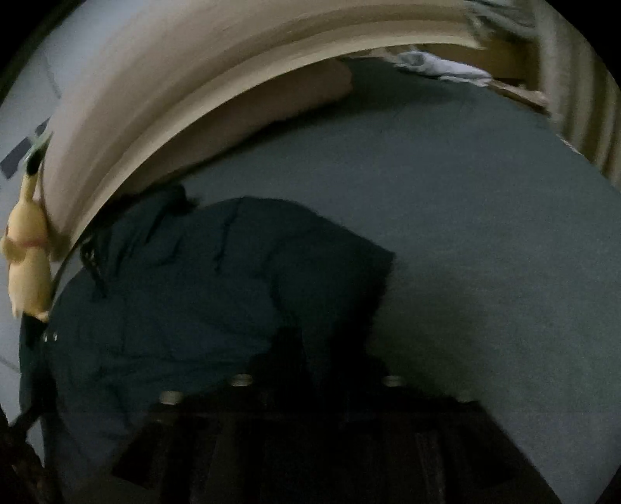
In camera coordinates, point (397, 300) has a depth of 135 mm.
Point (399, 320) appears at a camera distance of 128 mm.
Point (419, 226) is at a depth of 162 mm.
